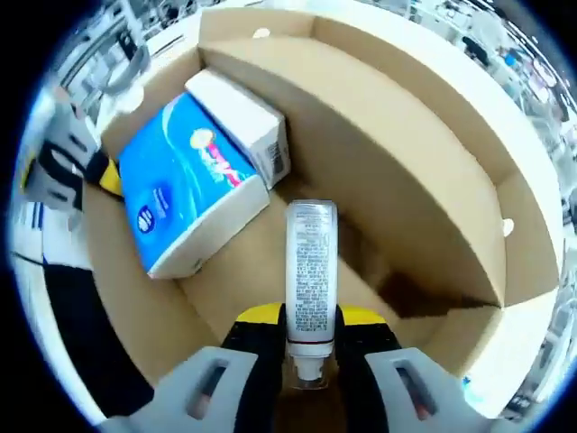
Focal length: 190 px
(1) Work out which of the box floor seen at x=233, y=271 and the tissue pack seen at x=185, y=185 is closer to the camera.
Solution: the tissue pack
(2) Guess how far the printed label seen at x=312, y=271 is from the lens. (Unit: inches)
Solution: About 3.9 inches from the camera.
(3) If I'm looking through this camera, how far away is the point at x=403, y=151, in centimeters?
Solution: I'd say 6.5 centimeters.
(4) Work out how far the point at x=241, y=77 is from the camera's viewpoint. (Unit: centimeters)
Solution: About 9.6 centimeters from the camera.
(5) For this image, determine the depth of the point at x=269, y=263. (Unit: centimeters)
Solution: It's about 14.2 centimeters away.
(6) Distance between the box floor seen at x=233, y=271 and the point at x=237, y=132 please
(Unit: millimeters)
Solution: I get 103 millimeters.
